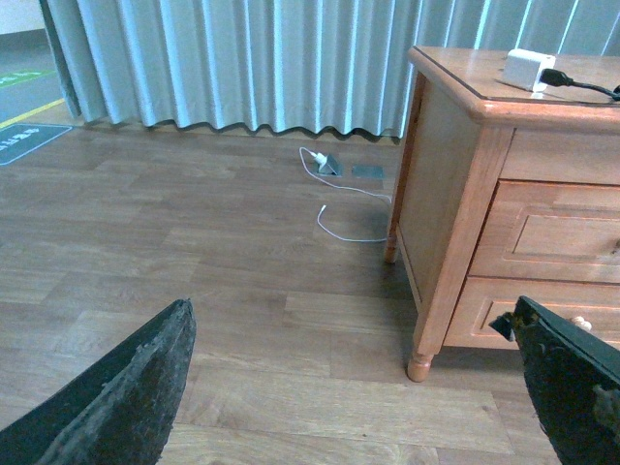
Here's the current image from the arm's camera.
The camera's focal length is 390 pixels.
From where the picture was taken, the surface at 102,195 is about 129 centimetres away.
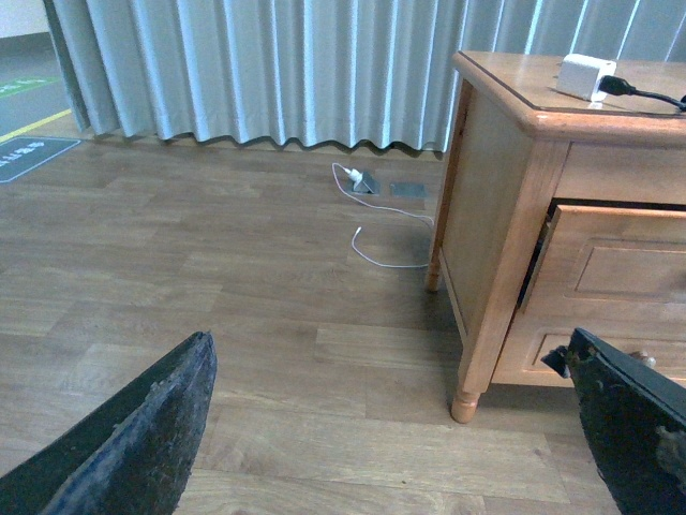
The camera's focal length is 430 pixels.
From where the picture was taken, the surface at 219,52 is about 164 centimetres away.
